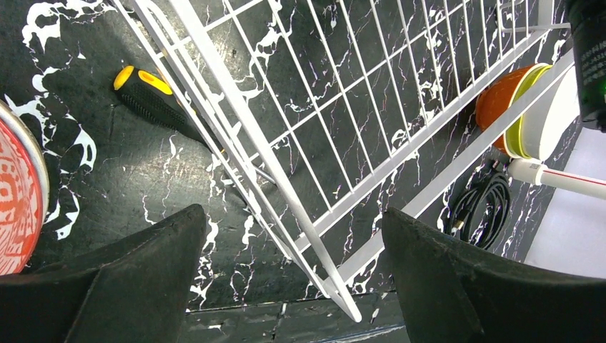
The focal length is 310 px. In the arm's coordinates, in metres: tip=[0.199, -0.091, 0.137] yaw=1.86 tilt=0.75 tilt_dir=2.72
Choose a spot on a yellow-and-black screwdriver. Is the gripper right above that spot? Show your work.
Yellow-and-black screwdriver: pixel (152, 98)
Where the gripper would land: (292, 211)
Offset right in the picture ≈ -0.043 m
Offset up in the picture ≈ 0.047 m
Picture right, in the arm's axes = (cos(yaw), sin(yaw)) = (cos(1.86), sin(1.86)) = (-0.285, 0.958)
Picture up, in the arm's axes = (-sin(yaw), cos(yaw)) = (-0.958, -0.285)
Move = offset right × picture right + offset up × picture up = -0.043 × (-0.285, 0.958) + 0.047 × (-0.958, -0.285) = (-0.033, -0.055) m
Goal = tip + move = (0.199, -0.091) + (-0.033, -0.055) = (0.166, -0.146) m
Distance to move = √((-0.033)² + (-0.055)²) = 0.064 m
Lined up (within 0.02 m)? 0.064 ≥ 0.02, so no
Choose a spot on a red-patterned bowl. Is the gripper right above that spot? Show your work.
Red-patterned bowl: pixel (16, 193)
Where the gripper would land: (292, 211)
Offset right in the picture ≈ -0.115 m
Offset up in the picture ≈ 0.007 m
Picture right, in the arm's axes = (cos(yaw), sin(yaw)) = (cos(1.86), sin(1.86)) = (-0.285, 0.958)
Picture up, in the arm's axes = (-sin(yaw), cos(yaw)) = (-0.958, -0.285)
Move = offset right × picture right + offset up × picture up = -0.115 × (-0.285, 0.958) + 0.007 × (-0.958, -0.285) = (0.026, -0.112) m
Goal = tip + move = (0.199, -0.091) + (0.026, -0.112) = (0.225, -0.203) m
Distance to move = √(0.026² + (-0.112)²) = 0.115 m
Lined up (within 0.02 m)? 0.115 ≥ 0.02, so no
